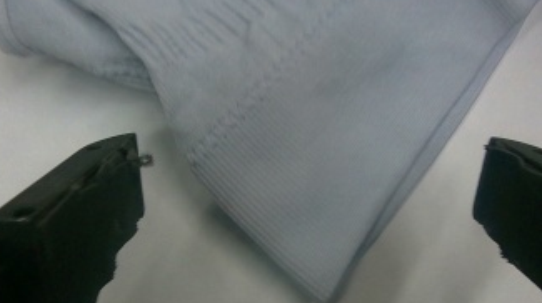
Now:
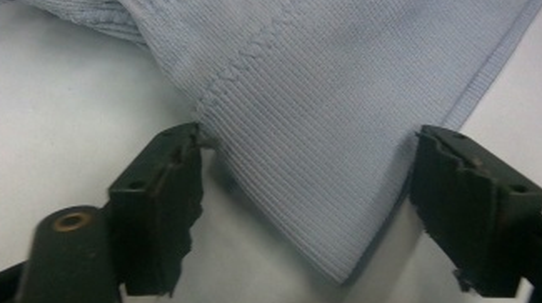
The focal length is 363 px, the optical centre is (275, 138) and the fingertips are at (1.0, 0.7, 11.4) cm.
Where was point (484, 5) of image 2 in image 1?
[451, 58]
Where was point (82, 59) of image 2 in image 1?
[97, 103]
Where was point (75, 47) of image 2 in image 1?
[94, 93]
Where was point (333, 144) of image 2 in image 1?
[316, 180]
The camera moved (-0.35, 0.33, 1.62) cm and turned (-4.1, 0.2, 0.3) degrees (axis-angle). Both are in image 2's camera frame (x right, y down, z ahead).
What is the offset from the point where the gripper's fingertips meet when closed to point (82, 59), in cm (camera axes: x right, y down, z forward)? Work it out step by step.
Same point in image 1: (97, 103)
Lens distortion: small
Corrected for the turn = (97, 103) rotated by (4.1, -0.2, -0.3) degrees = (93, 77)
Disparity in y = 77 − 59 = 18 px
Pixels from centre = 77 − 138 = -61 px
Depth = (focal length × move down − pixels from centre × move ahead) / disparity = (363 × 0.33 − (-61) × 1.62) / 18 = (119.79 − (-98.82)) / 18 = 218.61 / 18 = 12.1 cm
Right of the camera = (x − centre x) × depth / focal length = (82 − 275) × 12.1 / 363 = -6.4 cm
Down from the camera = (y − centre y) × depth / focal length = (59 − 138) × 12.1 / 363 = -2.6 cm
From the fingertips = (right, down, depth) − fingertips = (-6.4, -2.6, 12.1) − (1.0, 0.7, 11.4) = (-7.4, -3.3, 0.7) cm
Is that point where the fingertips would close? no
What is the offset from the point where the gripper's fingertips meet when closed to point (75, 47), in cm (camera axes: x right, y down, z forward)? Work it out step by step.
Same point in image 1: (94, 93)
Lens distortion: small
Corrected for the turn = (94, 93) rotated by (4.1, -0.2, -0.3) degrees = (90, 67)
Disparity in y = 67 − 47 = 20 px
Pixels from centre = 67 − 138 = -71 px
Depth = (focal length × move down − pixels from centre × move ahead) / disparity = (363 × 0.33 − (-71) × 1.62) / 20 = (119.79 − (-115.02)) / 20 = 234.81 / 20 = 11.7 cm
Right of the camera = (x − centre x) × depth / focal length = (75 − 275) × 11.7 / 363 = -6.4 cm
Down from the camera = (y − centre y) × depth / focal length = (47 − 138) × 11.7 / 363 = -2.9 cm
From the fingertips = (right, down, depth) − fingertips = (-6.4, -2.9, 11.7) − (1.0, 0.7, 11.4) = (-7.4, -3.6, 0.3) cm
Is that point where the fingertips would close? no
